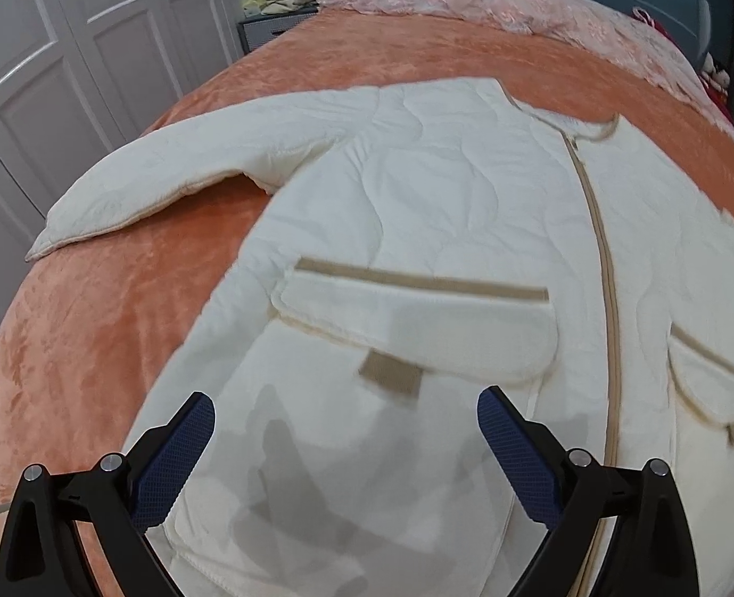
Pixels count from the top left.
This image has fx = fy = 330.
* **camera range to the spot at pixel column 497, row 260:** 21.0 centimeters
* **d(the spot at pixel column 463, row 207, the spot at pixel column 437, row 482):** 19.2 centimeters
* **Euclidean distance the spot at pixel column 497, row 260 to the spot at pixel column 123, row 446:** 26.9 centimeters
